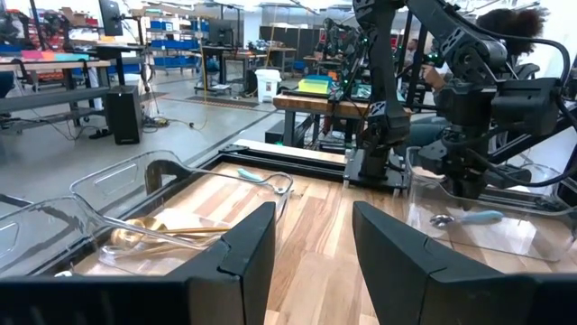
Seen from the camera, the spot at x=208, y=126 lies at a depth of 153 inches.
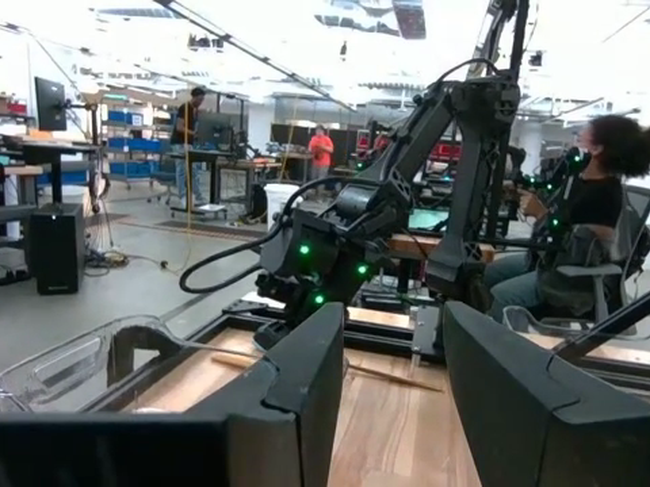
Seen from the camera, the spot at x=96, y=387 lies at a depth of 21 inches.
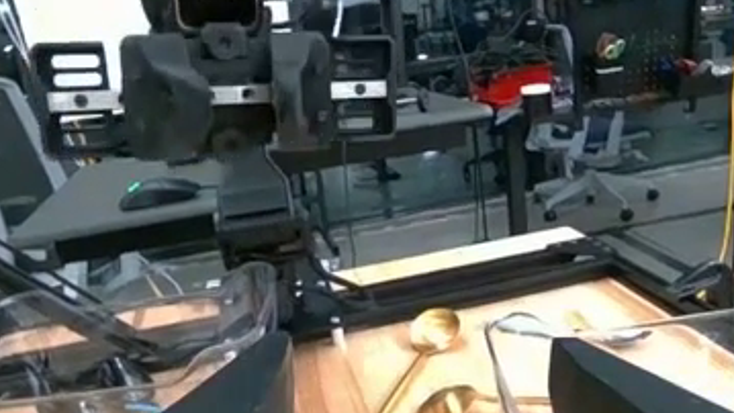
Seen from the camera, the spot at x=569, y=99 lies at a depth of 93 inches.
